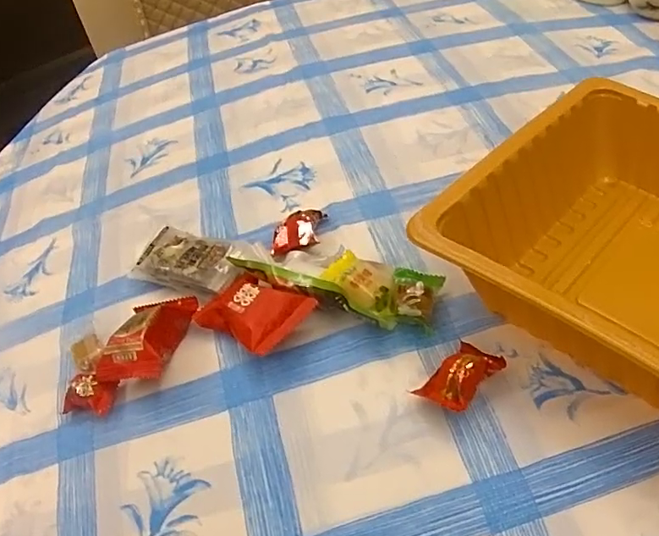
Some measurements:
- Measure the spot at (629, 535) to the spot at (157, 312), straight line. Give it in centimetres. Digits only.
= 29
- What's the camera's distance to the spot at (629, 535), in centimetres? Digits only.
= 25
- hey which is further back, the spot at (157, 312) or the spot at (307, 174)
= spot at (307, 174)
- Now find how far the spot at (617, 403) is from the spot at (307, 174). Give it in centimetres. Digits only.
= 29
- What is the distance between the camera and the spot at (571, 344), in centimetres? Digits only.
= 31
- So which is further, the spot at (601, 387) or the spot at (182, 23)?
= spot at (182, 23)
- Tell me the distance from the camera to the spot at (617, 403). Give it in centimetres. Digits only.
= 30
